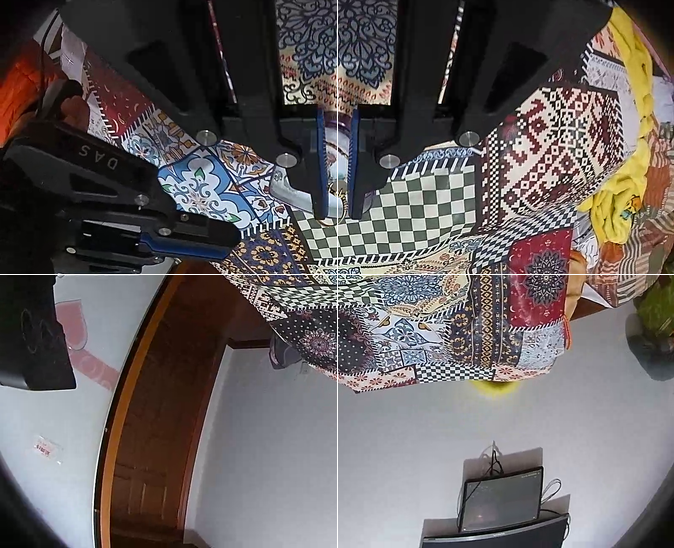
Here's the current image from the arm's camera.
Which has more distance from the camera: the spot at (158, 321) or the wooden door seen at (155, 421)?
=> The wooden door seen at (155, 421).
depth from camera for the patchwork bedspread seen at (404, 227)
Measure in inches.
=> 10.7 inches.
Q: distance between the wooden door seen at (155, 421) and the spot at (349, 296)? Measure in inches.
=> 71.0 inches.
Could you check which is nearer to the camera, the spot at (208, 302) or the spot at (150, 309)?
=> The spot at (150, 309).
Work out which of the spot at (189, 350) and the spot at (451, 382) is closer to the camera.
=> The spot at (451, 382).
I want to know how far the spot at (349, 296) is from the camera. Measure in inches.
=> 18.0 inches.
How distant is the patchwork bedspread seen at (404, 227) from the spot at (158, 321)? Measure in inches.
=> 47.3 inches.
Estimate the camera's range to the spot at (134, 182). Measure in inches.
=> 3.0 inches.
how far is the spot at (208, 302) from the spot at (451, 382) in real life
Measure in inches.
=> 68.7 inches.
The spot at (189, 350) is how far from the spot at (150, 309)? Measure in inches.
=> 33.7 inches.
